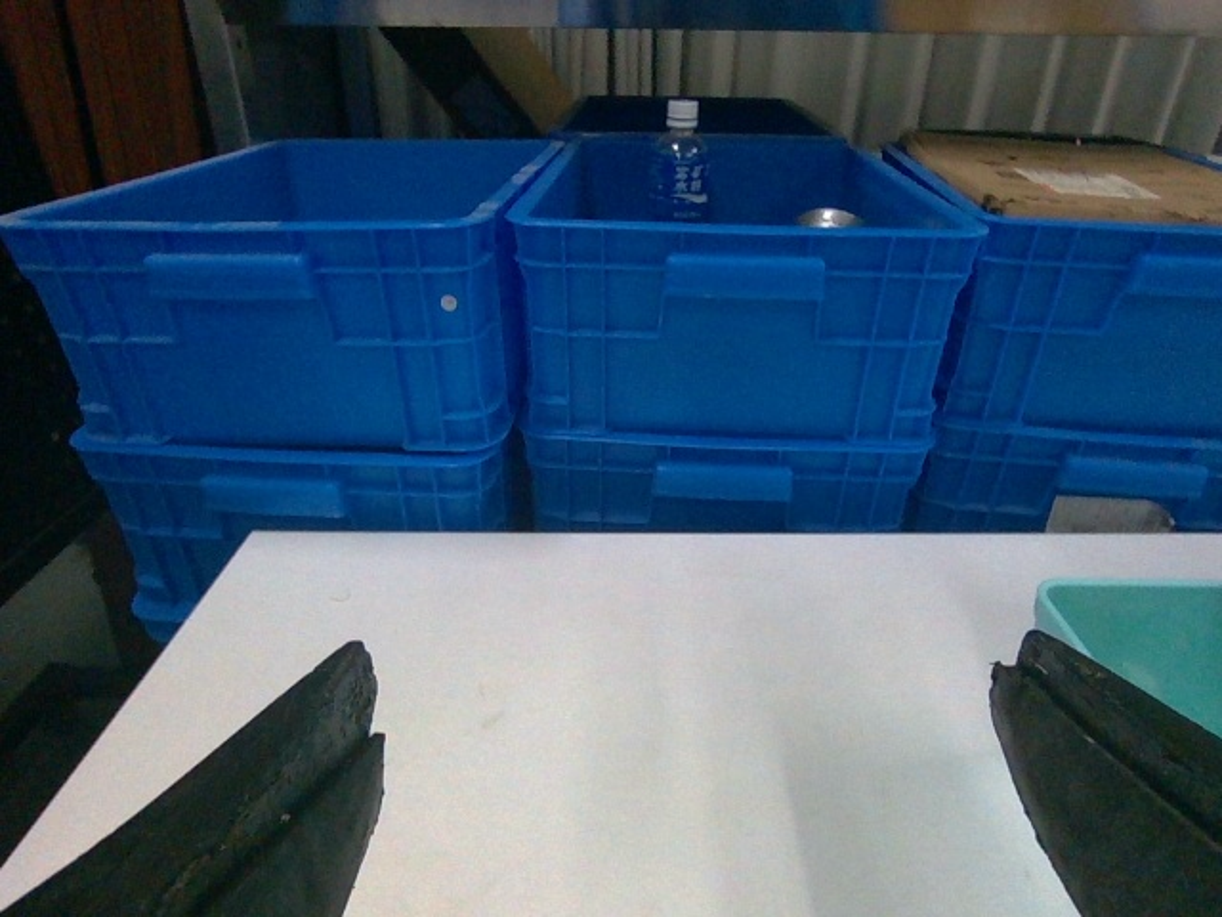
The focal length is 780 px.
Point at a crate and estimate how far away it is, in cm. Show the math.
Pixel: (298, 295)
Edges: (41, 296), (520, 296)
Span in the image = 520 - 41 = 479 px
True span: about 31.0 cm
Distance = focal length * true span / span in the image = 780 * 31.0 / 479 = 50.5 cm
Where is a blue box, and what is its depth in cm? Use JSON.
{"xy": [188, 505], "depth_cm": 57.8}
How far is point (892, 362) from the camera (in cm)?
54.7
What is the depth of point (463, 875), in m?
0.339
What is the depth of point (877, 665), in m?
0.454
